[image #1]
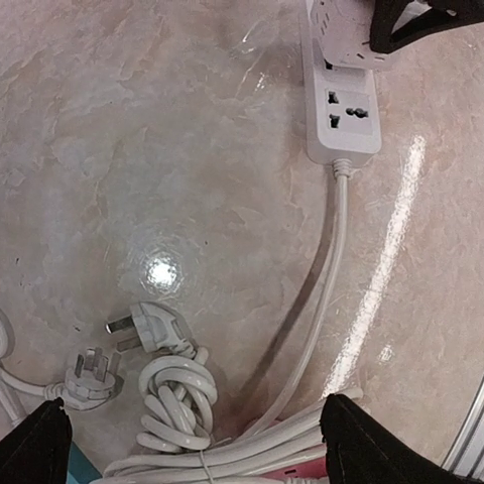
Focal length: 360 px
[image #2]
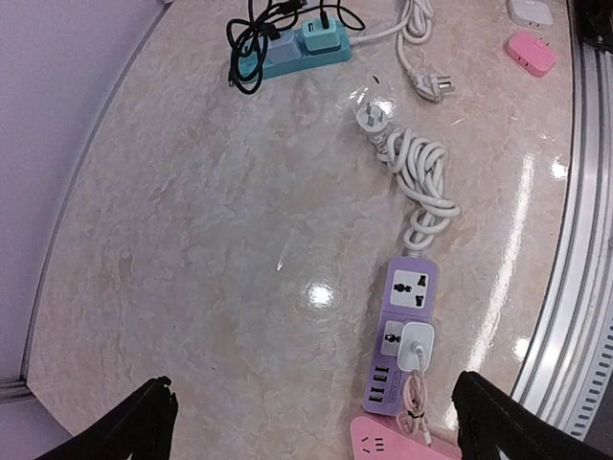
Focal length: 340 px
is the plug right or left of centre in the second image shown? Right
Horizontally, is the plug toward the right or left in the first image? Left
